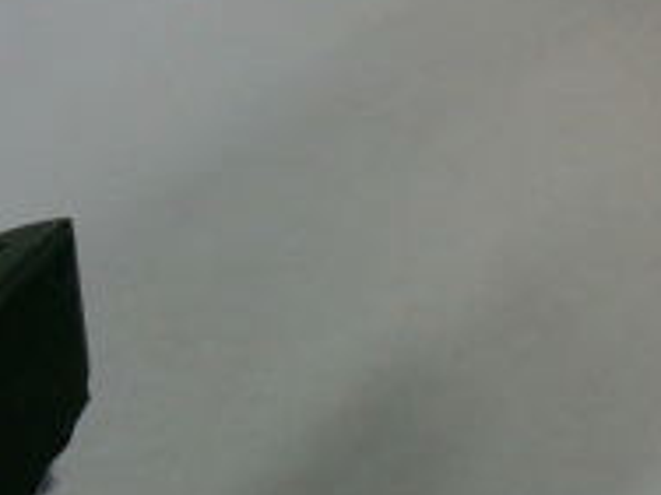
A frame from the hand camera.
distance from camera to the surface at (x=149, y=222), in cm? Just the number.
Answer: 17.6
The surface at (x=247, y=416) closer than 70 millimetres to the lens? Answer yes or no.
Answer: No
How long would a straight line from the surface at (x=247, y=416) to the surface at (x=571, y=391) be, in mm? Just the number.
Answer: 64
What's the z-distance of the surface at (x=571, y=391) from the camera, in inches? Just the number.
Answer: 6.0
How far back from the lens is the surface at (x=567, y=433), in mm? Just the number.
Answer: 148
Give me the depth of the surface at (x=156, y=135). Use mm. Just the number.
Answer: 187
